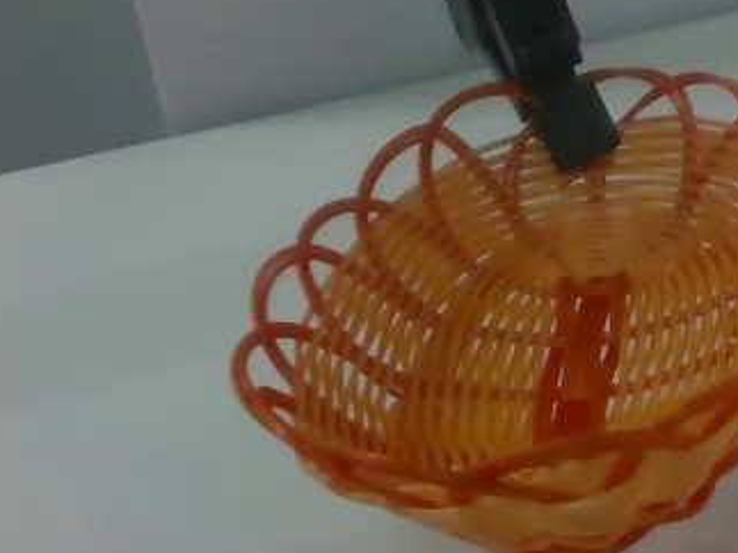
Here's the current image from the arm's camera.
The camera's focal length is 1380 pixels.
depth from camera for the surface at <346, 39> 32 inches, roughly.
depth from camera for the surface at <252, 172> 28 inches, roughly.
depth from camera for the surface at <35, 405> 19 inches, roughly.
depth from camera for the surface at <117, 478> 17 inches, roughly.
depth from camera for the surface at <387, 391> 14 inches, roughly.
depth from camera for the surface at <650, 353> 14 inches, roughly.
